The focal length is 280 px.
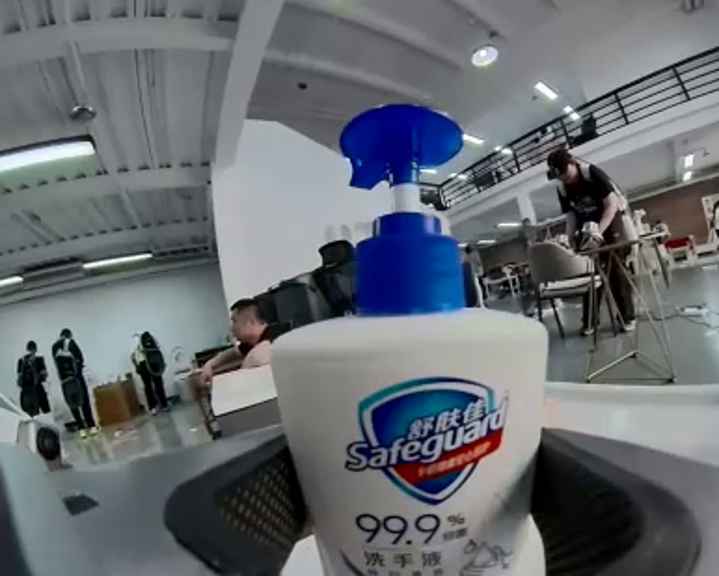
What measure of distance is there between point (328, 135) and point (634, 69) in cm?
737.2

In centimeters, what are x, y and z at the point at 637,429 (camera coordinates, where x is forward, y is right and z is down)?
(16.1, 24.5, 13.3)

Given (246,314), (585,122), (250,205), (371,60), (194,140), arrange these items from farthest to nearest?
(371,60) → (585,122) → (250,205) → (194,140) → (246,314)

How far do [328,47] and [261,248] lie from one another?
484.2cm

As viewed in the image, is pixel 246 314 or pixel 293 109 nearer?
pixel 246 314

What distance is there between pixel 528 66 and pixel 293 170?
19.016 ft

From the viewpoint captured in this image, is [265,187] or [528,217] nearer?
[265,187]

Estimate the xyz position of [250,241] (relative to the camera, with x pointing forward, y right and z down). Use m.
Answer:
(3.043, -1.180, -0.495)

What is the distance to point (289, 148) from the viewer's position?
3.827 metres

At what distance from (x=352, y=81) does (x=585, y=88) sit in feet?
17.032

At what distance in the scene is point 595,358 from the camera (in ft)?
4.034

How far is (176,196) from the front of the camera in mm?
3471

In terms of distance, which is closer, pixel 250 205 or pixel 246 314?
pixel 246 314

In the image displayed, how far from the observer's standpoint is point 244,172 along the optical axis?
3254 millimetres

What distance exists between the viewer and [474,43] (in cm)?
482.4

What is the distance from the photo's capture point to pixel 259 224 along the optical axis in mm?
3203

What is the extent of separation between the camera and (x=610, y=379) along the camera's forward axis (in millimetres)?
970

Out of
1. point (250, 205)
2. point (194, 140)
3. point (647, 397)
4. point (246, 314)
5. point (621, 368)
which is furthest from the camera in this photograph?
point (250, 205)

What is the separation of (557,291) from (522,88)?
20.838 feet

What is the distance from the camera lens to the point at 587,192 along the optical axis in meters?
1.512

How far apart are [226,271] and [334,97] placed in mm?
5774

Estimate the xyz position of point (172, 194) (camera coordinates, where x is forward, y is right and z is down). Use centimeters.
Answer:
(339.9, -245.0, -117.5)

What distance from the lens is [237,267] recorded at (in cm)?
269.5
